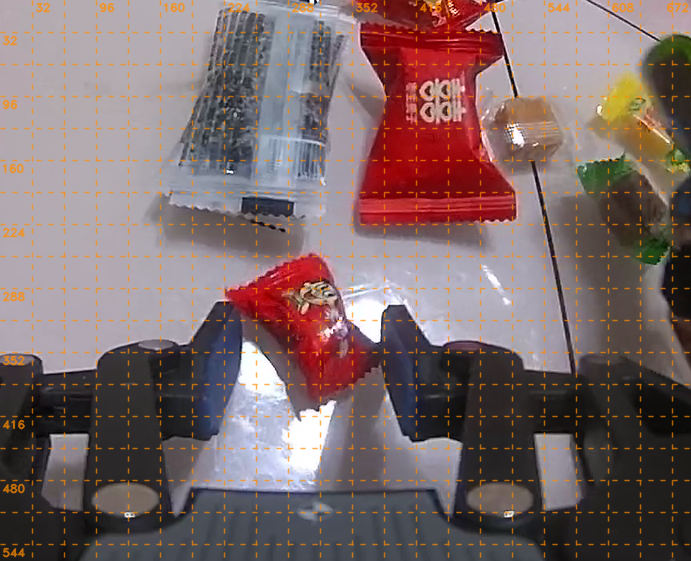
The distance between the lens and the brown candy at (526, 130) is 8 inches.
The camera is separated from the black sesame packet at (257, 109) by 7 inches.
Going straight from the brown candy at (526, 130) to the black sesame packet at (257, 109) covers 4 inches.
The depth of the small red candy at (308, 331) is 6 inches.
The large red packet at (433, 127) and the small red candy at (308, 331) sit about 3 inches from each other.
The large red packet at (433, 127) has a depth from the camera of 7 inches.
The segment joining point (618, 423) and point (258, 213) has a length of 5 inches.
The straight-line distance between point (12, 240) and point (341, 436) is 4 inches.
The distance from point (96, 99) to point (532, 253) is 6 inches.
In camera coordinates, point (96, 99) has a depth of 8 inches.
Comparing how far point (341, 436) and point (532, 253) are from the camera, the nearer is point (341, 436).
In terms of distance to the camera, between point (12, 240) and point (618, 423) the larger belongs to point (12, 240).
